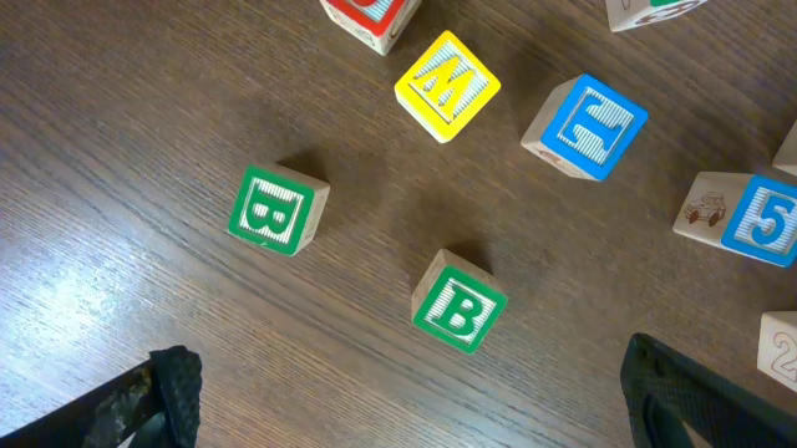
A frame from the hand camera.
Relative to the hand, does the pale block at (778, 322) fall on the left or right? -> Right.
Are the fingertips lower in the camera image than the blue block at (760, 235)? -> Yes.
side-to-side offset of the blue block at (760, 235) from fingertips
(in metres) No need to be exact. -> Right by 0.14 m.
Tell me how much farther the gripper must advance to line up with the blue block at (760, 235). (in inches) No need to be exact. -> 3 in.
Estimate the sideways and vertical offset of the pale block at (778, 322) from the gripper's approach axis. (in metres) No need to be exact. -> Right by 0.18 m; down by 0.05 m.
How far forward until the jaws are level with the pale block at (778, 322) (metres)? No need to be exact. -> 0.08 m.
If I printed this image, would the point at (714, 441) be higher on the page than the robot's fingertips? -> No.
